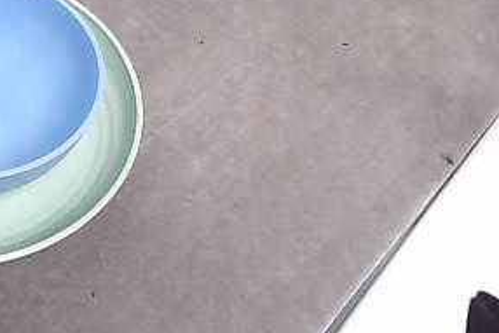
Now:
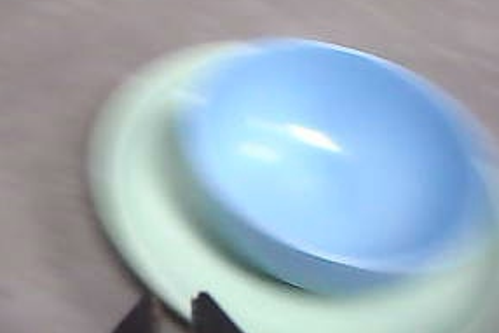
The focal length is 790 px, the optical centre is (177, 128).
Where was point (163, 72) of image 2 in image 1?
out of view
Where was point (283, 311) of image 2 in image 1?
out of view
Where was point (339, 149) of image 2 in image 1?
out of view
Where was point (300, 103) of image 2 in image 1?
out of view
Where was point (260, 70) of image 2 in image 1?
out of view
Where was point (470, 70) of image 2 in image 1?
out of view
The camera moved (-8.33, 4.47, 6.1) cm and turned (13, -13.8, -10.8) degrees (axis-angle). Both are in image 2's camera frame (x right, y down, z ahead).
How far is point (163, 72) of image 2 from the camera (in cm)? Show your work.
Same point in image 1: out of view, so can't triangulate
Depth ≈ 45.3 cm
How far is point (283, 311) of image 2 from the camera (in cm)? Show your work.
Same point in image 1: out of view, so can't triangulate
Depth ≈ 34.9 cm
